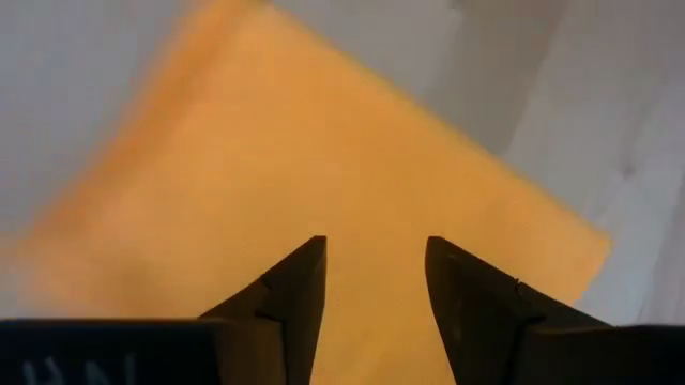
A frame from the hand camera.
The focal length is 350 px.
1. How much distance separates the camera from the spot at 331,166 in m?
0.15
2. Find the depth of the spot at 370,113. [m]
0.16
3. what depth is the spot at 583,273 at
[m]
0.16
4. How far away does the spot at 169,198 sit from the point where this was shot in m?
0.14
5. whats closer to the camera the spot at 199,155 or the spot at 595,79
spot at 199,155
6. What depth would a depth sensor at the camera report for the spot at 193,149 in m?
0.15
